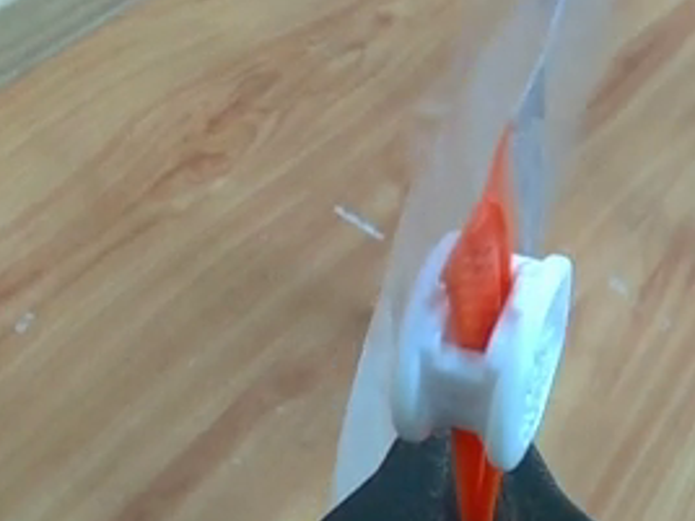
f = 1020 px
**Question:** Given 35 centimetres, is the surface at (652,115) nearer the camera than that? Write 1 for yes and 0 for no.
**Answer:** 0

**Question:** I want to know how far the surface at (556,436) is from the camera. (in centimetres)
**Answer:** 46.2

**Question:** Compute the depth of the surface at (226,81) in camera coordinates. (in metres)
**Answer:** 0.500

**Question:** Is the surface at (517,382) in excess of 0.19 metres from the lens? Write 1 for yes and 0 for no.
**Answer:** 0

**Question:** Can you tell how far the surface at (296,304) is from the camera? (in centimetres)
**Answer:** 45.3

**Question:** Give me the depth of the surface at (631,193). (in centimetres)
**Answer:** 55.8

